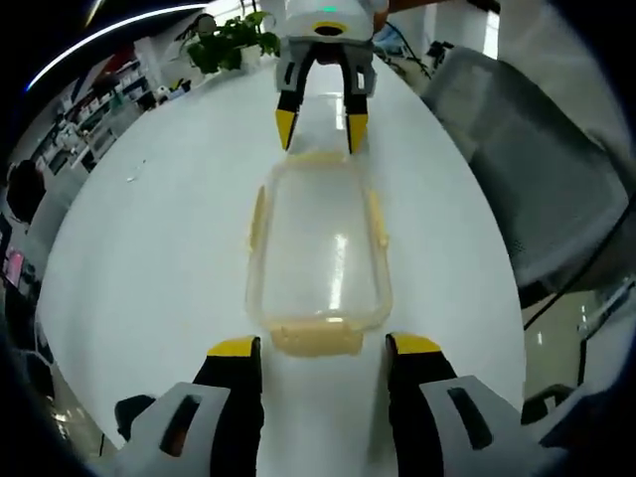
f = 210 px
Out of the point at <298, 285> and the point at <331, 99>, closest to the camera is the point at <298, 285>.
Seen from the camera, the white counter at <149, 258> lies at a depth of 18 centimeters.
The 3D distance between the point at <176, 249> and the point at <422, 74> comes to 456 centimeters.
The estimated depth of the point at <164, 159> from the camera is 30 centimeters.
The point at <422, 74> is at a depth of 276 centimeters.
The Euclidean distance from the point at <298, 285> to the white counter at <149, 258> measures 19 centimeters.
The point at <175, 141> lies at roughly 33 centimeters from the camera.
